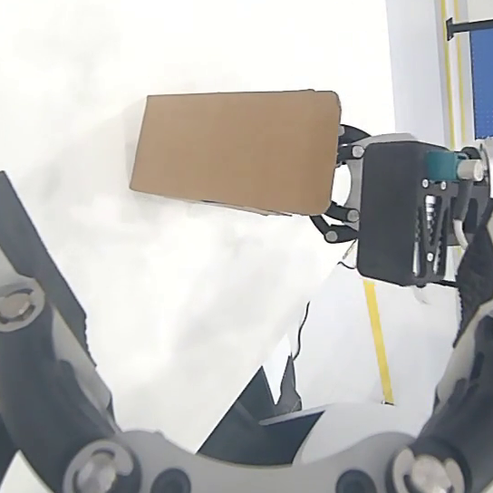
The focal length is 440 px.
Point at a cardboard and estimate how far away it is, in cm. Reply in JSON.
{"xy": [236, 149], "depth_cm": 29.9}
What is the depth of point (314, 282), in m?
0.64
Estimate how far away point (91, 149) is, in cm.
32.5
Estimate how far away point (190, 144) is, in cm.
32.3
